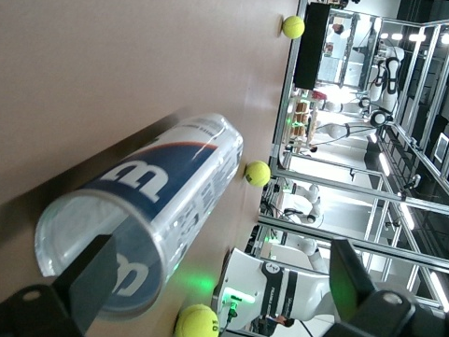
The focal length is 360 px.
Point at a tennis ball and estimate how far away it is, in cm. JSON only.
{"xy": [197, 325], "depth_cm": 52.7}
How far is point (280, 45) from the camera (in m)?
1.17
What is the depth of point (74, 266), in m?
0.12
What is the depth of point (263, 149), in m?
1.29
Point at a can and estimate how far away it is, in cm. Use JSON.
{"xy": [155, 199], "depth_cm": 20.0}
